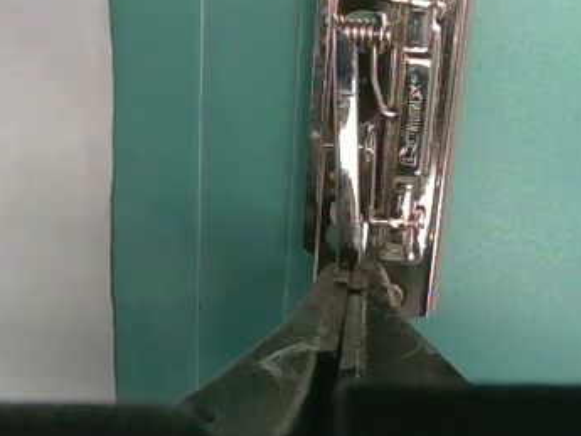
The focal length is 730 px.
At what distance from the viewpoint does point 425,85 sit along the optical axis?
145 mm

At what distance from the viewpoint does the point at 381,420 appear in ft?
0.108

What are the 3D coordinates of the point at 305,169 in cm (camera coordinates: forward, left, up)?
(16.2, -0.4, 1.1)

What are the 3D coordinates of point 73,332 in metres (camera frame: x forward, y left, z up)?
(0.177, 0.049, -0.026)

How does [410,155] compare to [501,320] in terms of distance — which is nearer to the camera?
[410,155]

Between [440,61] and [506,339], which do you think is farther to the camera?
[506,339]

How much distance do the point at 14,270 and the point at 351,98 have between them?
0.086 m

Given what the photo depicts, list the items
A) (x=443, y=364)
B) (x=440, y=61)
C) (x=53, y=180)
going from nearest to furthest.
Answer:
(x=443, y=364)
(x=440, y=61)
(x=53, y=180)

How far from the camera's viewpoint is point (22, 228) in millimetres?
169

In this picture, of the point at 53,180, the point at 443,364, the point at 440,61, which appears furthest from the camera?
the point at 53,180

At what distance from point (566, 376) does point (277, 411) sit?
0.408 ft

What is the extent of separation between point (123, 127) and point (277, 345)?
79mm

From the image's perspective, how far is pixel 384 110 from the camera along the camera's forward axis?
147 millimetres

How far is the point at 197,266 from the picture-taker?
0.559ft

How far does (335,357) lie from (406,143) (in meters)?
0.066

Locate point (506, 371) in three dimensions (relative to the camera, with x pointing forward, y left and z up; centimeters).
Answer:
(17.7, -5.4, -3.8)

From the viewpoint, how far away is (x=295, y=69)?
15.5 cm

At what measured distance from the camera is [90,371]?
18.0cm

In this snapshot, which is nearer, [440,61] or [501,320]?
[440,61]

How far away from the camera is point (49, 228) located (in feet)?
0.553

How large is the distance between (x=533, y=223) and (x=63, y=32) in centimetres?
10.9

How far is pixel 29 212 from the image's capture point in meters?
0.168

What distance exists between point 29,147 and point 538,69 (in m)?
0.110
